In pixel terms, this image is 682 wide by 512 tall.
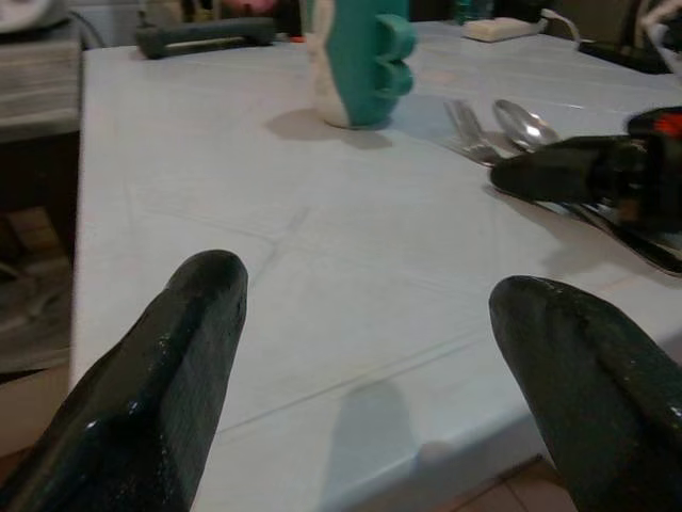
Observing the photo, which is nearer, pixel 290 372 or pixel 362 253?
pixel 290 372

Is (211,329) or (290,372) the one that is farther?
(290,372)

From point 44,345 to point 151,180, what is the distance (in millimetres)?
720

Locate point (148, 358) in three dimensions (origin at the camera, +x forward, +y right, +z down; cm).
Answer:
(6.1, -2.8, 1.5)

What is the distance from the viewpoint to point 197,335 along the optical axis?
0.069 metres

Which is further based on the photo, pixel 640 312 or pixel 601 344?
pixel 640 312

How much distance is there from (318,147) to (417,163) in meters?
0.075

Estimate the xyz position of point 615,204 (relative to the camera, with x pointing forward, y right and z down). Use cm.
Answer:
(21.6, 13.6, -2.6)

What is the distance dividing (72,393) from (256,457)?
0.257ft

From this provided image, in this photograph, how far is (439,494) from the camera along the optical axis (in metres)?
0.142

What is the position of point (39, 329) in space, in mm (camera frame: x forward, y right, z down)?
(819, -582, 141)

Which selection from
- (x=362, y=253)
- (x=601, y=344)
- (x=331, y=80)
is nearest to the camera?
(x=601, y=344)

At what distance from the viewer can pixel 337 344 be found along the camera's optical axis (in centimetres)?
16.3

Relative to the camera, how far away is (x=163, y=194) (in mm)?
262

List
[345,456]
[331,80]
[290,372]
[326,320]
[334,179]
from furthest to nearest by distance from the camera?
[331,80] → [334,179] → [326,320] → [290,372] → [345,456]

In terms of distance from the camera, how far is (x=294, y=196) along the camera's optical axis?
0.258 meters

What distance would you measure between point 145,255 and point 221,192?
0.070 metres

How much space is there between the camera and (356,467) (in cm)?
12.5

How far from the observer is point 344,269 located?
20.1 centimetres

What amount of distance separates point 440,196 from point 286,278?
0.384 ft

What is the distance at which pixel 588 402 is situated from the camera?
6.8 centimetres

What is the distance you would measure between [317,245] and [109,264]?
0.325ft

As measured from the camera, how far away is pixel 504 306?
0.321 feet
